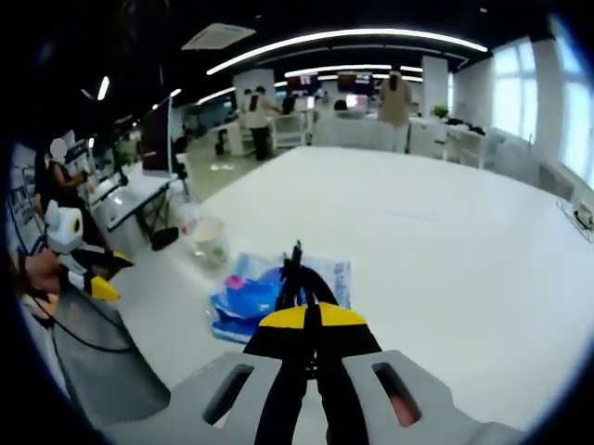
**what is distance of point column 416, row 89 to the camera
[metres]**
It's roughly 3.887 m from the lens.

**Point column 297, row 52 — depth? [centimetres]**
355.7 cm or so.

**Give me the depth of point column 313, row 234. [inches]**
17.2 in.

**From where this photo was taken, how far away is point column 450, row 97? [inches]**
It's 138.3 in away.

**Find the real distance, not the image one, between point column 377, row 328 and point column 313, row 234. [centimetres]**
Roughly 25.0 cm.

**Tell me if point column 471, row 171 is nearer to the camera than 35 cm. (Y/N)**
N

